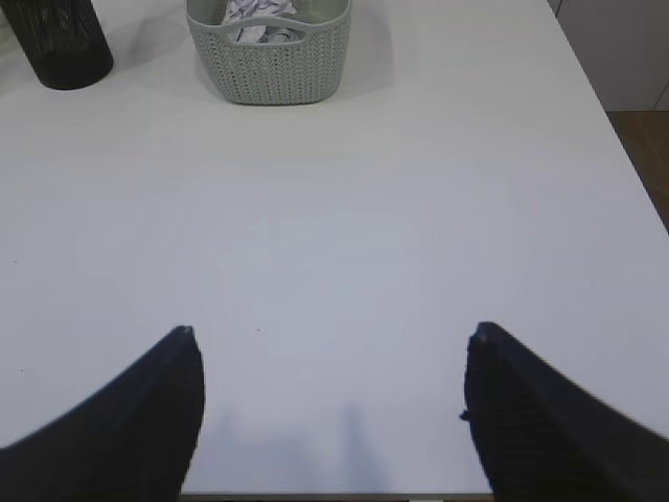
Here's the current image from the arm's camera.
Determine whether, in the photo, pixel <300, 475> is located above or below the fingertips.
In the photo, pixel <300, 475> is below the fingertips.
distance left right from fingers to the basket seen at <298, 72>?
Around 0.9 in left.
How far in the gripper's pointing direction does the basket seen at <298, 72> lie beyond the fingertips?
That'd be 15.9 in.
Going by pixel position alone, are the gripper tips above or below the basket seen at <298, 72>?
The gripper tips appear below the basket seen at <298, 72> in the photo.
